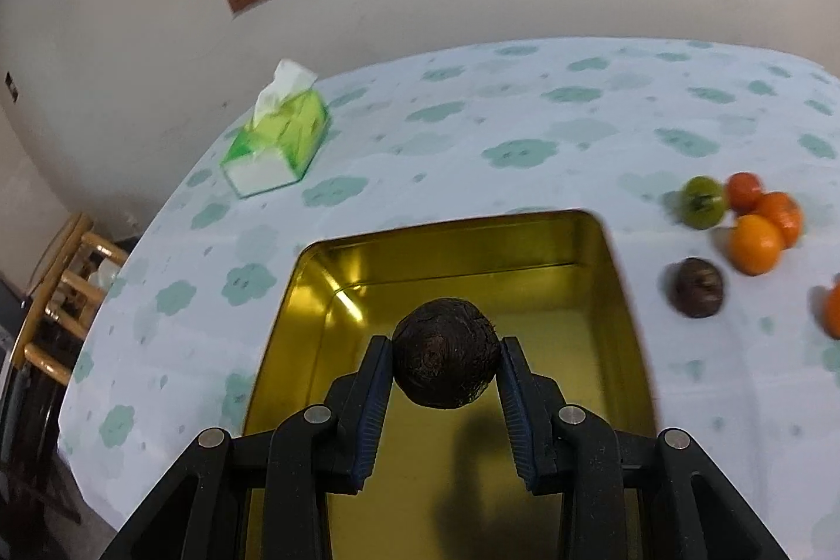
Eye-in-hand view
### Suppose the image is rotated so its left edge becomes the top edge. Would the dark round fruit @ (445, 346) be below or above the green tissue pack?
below

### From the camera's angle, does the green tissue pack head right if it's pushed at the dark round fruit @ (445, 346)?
yes

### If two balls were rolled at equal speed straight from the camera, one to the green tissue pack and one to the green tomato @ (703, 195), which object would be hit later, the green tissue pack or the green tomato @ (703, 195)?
the green tissue pack

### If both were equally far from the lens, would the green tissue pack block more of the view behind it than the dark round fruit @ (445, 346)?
yes

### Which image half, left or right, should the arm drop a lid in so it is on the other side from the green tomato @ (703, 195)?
left

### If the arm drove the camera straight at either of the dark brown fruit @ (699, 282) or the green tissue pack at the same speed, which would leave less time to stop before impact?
the dark brown fruit

